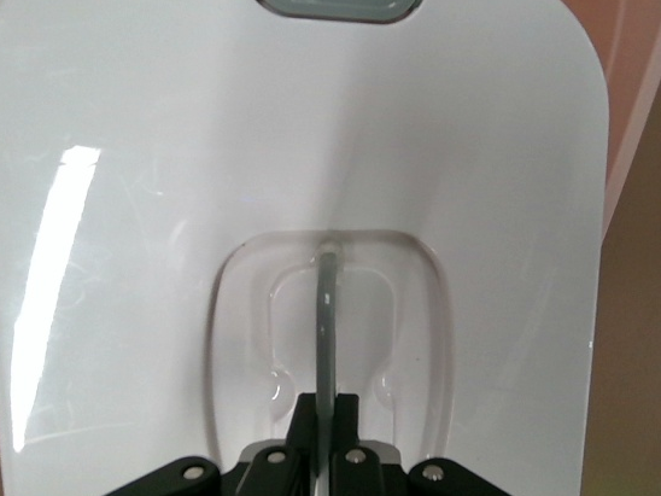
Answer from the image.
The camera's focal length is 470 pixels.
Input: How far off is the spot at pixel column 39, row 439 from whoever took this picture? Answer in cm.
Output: 17.2 cm
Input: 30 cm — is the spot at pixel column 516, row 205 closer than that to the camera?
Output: yes
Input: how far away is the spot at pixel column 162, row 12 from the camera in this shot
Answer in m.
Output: 0.160 m
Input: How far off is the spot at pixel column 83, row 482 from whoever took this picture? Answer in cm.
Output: 17.6 cm
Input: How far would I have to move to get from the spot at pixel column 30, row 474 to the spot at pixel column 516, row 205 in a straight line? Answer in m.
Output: 0.208 m
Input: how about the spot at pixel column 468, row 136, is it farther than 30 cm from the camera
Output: no
